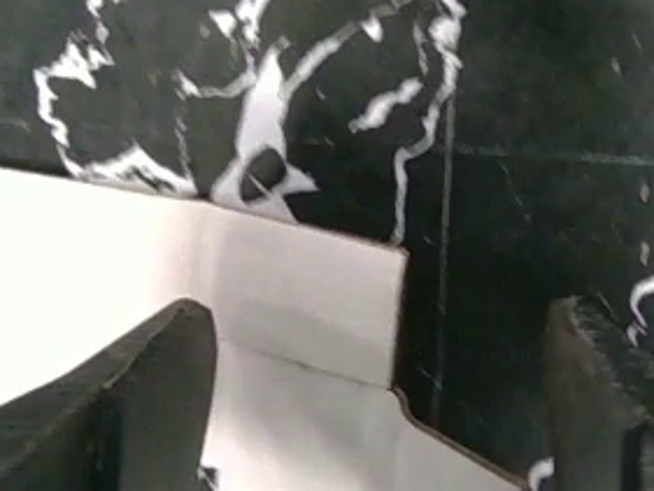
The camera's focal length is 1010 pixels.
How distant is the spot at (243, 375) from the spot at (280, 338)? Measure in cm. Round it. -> about 1 centimeter
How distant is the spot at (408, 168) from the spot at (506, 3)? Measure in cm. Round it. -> about 3 centimeters
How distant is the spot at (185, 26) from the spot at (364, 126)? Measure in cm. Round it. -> about 3 centimeters
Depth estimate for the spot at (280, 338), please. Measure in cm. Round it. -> about 17 centimeters
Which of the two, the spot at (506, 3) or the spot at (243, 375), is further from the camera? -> the spot at (243, 375)
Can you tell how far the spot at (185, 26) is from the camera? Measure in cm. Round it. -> about 15 centimeters
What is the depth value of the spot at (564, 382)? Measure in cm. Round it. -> about 13 centimeters
